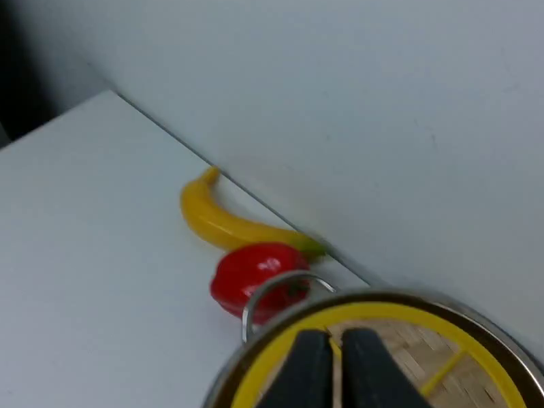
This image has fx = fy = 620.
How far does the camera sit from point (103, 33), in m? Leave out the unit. 0.700
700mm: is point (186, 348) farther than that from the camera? No.
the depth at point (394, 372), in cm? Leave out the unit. 9.4
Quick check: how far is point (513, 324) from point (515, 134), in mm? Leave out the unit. 176
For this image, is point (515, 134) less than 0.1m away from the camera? No.
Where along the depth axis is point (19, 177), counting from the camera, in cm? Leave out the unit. 71.6
